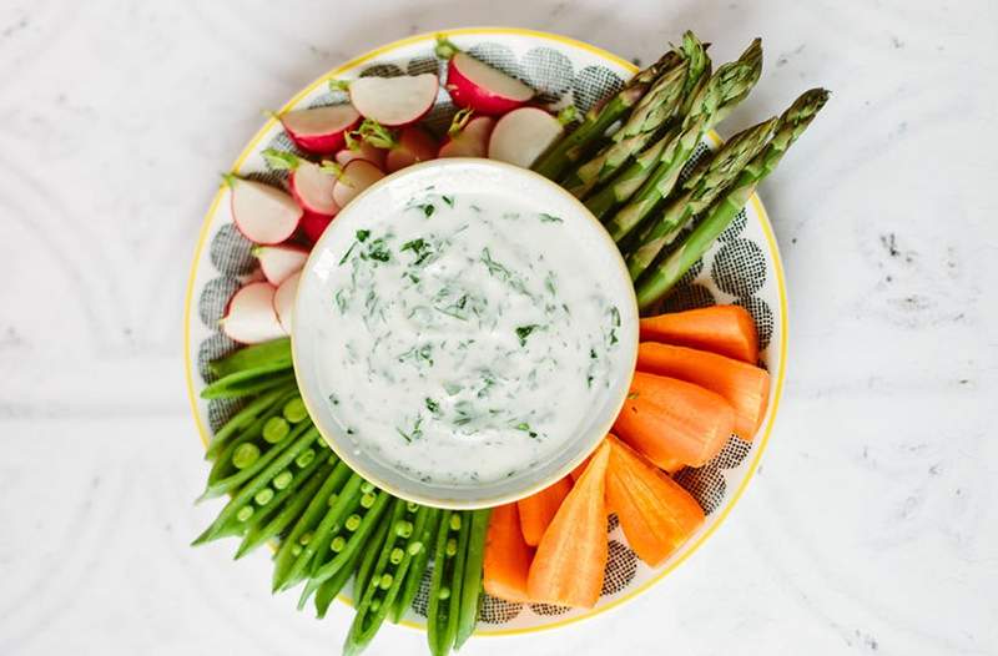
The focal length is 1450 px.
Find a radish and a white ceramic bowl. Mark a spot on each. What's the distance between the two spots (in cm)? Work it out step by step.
Radish: pixel (480, 82), depth ≈ 57.8 cm
White ceramic bowl: pixel (319, 318), depth ≈ 55.2 cm
Difference across the image ≈ 11.2 cm
Depth difference = 57.8 − 55.2 = 2.6 cm
Total distance = √(difference across the image² + depth difference²) = √(11.2² + 2.6²) = 11.5 cm
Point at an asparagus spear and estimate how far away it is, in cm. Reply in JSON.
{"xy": [731, 198], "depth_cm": 56.4}
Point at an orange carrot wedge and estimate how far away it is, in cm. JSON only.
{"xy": [575, 543], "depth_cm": 57.5}
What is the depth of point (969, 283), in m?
0.613
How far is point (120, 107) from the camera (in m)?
0.634
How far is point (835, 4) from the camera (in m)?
0.612
